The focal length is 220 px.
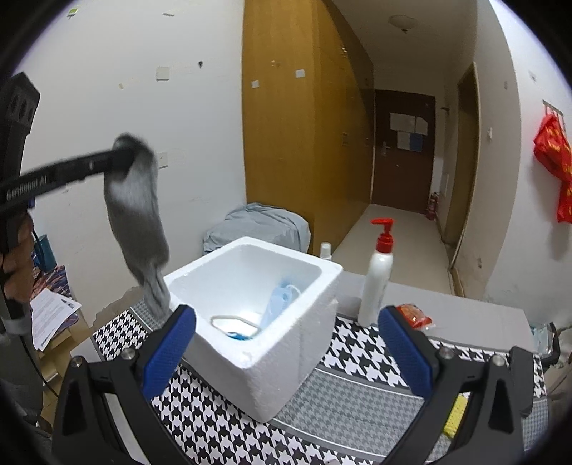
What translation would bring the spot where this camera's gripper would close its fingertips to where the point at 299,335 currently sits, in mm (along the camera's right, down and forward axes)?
(12, 54, 73)

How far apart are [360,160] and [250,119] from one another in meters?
1.627

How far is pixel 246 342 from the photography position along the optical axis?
0.164 metres

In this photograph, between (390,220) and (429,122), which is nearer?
(390,220)

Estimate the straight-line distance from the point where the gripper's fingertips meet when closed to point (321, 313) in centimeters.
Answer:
12.6

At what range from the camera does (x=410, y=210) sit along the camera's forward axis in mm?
3363

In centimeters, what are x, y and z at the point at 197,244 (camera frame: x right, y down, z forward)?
(-60.1, 0.6, 140.5)

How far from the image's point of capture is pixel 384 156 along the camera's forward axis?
3234 millimetres

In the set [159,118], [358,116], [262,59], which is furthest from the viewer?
[358,116]

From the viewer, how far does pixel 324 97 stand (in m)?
1.259

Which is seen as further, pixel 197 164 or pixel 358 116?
pixel 358 116

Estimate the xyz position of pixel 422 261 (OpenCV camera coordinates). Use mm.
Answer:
(1398, 183, 1947)

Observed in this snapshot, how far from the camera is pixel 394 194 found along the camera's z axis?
339.7 centimetres

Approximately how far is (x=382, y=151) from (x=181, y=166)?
10.639 ft

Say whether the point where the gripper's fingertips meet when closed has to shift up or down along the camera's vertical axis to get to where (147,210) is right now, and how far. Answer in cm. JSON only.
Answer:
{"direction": "up", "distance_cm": 6.3}

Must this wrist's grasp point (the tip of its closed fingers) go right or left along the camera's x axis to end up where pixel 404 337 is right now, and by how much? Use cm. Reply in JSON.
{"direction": "right", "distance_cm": 5.0}

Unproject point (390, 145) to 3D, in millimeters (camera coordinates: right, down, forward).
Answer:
(1736, -1636, 3098)

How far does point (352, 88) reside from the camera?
70.08 inches

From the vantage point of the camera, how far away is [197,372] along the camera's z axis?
0.913 feet

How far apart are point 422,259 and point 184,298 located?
7.643ft

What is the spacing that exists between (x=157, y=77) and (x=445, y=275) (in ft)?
8.896

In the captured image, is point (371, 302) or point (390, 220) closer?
point (390, 220)

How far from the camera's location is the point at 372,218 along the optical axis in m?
3.041

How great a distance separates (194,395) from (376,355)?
0.971 feet

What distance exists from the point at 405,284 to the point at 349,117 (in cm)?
164.0

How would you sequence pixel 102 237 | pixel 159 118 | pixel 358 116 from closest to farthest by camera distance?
pixel 102 237 < pixel 159 118 < pixel 358 116

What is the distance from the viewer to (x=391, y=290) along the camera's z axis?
459 millimetres
